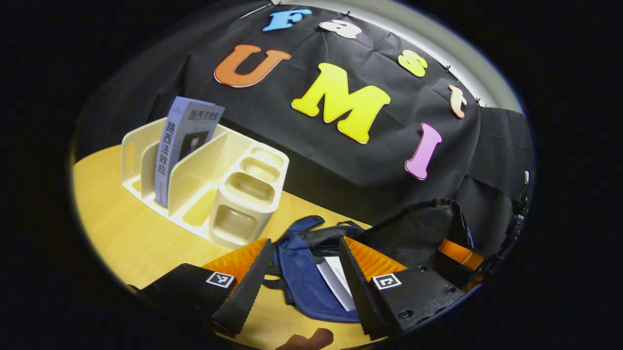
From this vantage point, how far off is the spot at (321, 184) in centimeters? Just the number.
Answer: 63.3
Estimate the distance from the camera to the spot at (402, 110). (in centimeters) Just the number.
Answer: 56.1
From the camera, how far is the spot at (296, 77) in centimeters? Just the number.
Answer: 51.8
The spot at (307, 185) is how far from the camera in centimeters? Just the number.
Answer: 63.5
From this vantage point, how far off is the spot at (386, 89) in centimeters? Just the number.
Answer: 53.5
